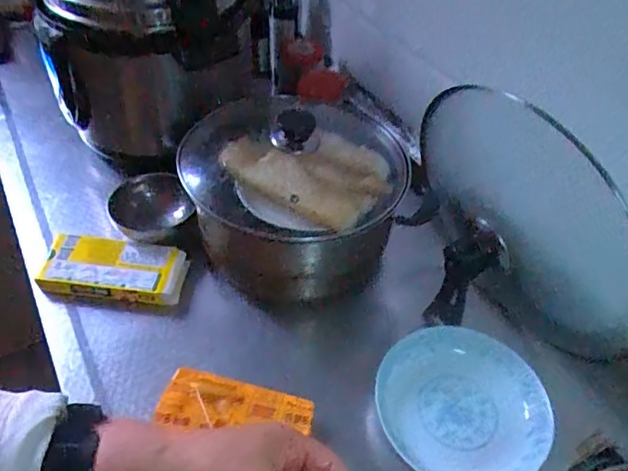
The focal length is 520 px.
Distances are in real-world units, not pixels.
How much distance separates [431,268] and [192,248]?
34.6 centimetres

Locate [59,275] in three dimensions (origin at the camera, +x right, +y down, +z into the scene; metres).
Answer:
(-0.303, 0.048, 0.621)

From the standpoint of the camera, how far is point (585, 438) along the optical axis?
53.1cm

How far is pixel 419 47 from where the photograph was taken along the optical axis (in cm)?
94.9

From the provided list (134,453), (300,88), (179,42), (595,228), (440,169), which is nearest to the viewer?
(134,453)

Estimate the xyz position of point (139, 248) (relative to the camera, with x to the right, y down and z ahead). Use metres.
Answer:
(-0.217, 0.016, 0.646)

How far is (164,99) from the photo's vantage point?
2.553 feet

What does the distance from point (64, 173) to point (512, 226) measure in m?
0.655

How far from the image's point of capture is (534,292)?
0.542m

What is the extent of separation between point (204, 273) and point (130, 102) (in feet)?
1.014

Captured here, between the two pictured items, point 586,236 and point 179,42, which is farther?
point 179,42

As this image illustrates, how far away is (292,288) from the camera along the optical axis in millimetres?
597

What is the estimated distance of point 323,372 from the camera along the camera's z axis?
63.6 cm

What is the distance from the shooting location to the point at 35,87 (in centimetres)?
82.2

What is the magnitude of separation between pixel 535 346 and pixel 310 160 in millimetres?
313

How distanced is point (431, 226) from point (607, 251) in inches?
9.69

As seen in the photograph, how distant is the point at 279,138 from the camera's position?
0.574 meters

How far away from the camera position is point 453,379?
1.833ft

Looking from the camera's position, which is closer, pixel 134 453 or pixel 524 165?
pixel 134 453

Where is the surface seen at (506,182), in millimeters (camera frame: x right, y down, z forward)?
(194, -54, 527)

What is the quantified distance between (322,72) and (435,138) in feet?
1.184

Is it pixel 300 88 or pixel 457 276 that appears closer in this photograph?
pixel 457 276

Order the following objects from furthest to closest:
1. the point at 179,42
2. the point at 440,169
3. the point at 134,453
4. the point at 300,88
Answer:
the point at 300,88
the point at 179,42
the point at 440,169
the point at 134,453
